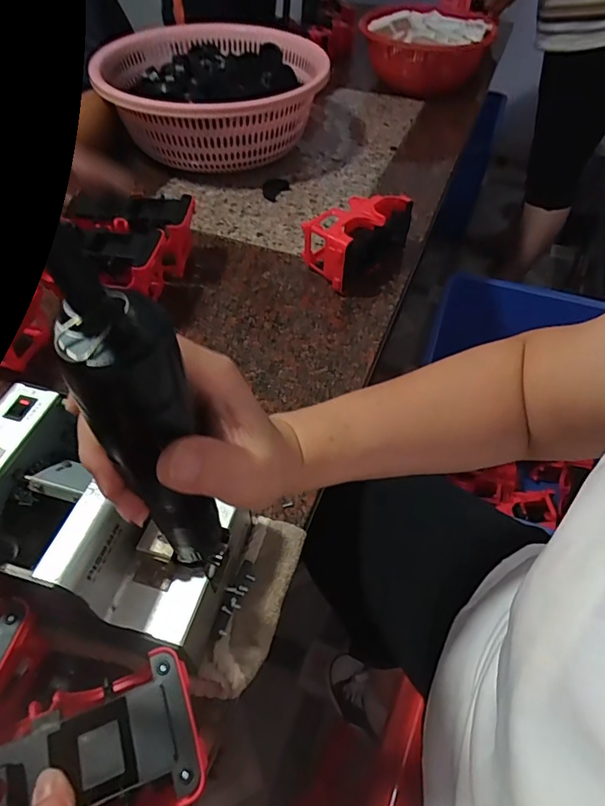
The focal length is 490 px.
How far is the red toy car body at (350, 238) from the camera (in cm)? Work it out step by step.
Edges: (309, 269), (406, 196)
True span ~ 16.4 cm
Apparent span = sqrt((406 - 309)**2 + (269 - 196)**2) = 121 px
Distance from the camera = focal length * true span / apparent span = 490 * 16.4 / 121 = 66.4 cm
